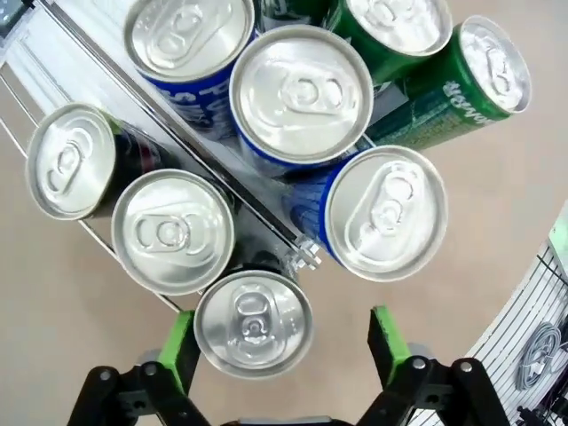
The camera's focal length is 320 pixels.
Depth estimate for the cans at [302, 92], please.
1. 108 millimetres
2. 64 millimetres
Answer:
1
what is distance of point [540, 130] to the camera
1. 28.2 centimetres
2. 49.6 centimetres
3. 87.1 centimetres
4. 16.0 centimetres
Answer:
1
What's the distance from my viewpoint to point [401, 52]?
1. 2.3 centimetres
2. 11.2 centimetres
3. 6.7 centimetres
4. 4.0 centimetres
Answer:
2
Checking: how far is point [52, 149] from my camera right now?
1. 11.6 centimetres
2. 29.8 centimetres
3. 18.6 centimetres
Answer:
1
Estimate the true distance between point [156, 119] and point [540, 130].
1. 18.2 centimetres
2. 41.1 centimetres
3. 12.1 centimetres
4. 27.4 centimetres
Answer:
2
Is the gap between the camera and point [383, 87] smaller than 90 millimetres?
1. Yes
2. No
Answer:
2
